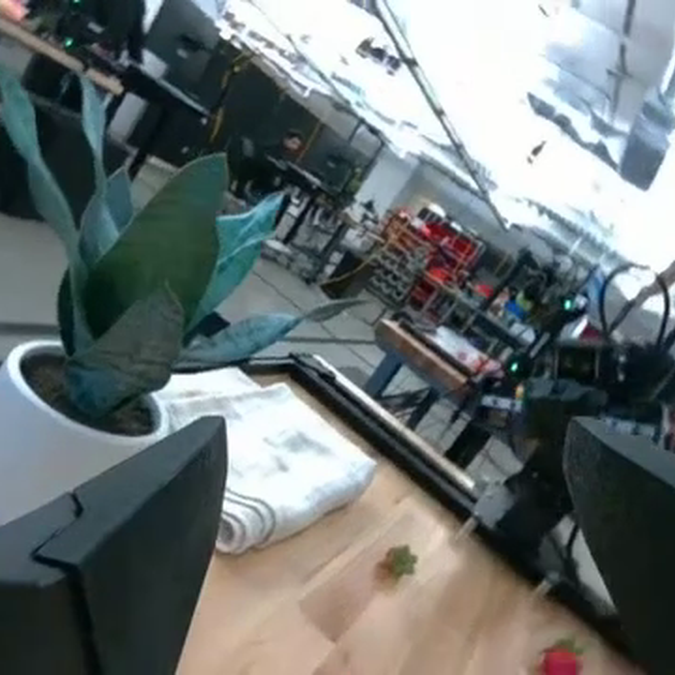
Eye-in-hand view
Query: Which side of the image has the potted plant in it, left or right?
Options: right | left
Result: left
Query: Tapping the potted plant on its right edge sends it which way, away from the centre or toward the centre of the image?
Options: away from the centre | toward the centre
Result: away from the centre
